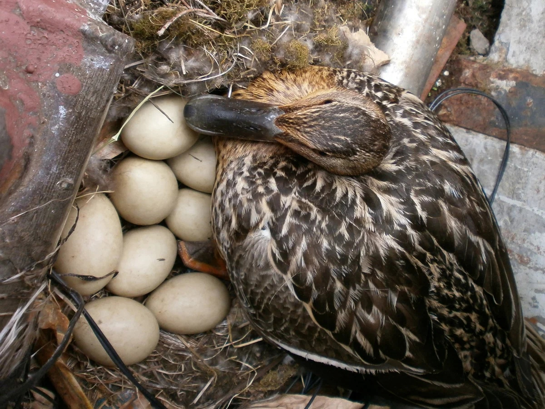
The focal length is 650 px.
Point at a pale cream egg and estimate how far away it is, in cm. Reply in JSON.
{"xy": [90, 243], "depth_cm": 36.6}
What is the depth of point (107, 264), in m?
0.374
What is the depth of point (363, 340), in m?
0.351
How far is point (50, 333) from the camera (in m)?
0.358
